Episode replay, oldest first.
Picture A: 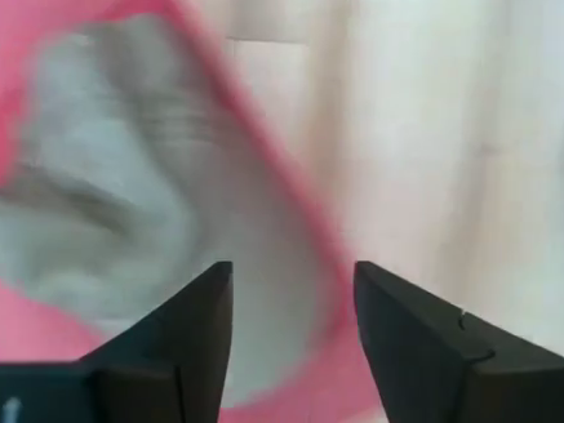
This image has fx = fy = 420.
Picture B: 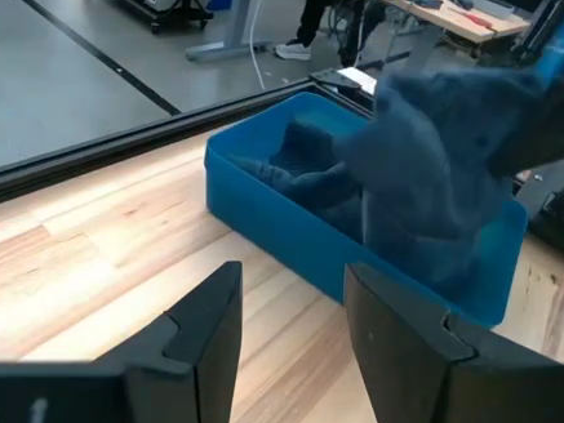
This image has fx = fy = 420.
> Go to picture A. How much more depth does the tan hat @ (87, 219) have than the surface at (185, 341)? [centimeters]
14.6 centimetres
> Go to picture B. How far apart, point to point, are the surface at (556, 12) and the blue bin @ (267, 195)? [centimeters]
362.4 centimetres
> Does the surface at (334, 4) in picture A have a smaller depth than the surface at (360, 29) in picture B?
yes
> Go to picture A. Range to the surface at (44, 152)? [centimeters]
21.7 centimetres
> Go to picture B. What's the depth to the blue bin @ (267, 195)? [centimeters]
32.0 centimetres
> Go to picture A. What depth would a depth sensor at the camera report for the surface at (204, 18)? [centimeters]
22.6 centimetres
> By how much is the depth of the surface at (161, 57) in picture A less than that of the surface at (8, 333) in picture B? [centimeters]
3.4 centimetres
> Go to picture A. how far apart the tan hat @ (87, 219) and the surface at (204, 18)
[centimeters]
12.6 centimetres
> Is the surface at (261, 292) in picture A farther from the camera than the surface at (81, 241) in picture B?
no
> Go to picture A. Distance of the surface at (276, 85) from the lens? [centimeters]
23.2 centimetres
